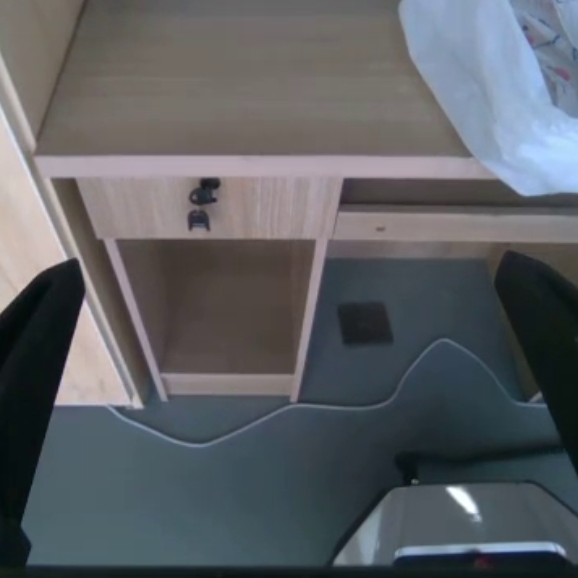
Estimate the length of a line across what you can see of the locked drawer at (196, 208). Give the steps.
Actual span ≈ 29.5 cm
Endpoints: (88, 208), (335, 208)
Span in pixels = 335 − 88 = 247 px
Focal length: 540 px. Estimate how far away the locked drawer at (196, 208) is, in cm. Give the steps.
Depth = focal length × actual span / span in pixels = 540 × 29.5 / 247 = 64.5 cm
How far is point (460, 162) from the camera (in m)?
0.553
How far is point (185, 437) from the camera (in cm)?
112.7
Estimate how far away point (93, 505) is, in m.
1.053
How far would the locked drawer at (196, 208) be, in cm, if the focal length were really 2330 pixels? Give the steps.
Depth = focal length × actual span / span in pixels = 2330 × 29.5 / 247 = 278.3 cm
